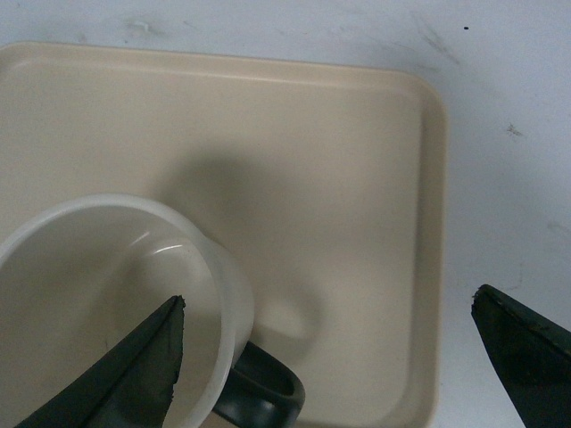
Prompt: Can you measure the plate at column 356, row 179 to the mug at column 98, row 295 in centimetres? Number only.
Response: 15.9

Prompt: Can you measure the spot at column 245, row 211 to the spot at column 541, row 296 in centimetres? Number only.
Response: 17.7

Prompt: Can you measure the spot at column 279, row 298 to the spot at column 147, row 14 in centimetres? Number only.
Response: 22.4

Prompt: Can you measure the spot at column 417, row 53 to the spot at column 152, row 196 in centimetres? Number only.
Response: 19.8

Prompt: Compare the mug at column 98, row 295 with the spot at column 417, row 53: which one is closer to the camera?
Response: mug at column 98, row 295

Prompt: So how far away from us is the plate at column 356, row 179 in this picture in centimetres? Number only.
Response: 21.7

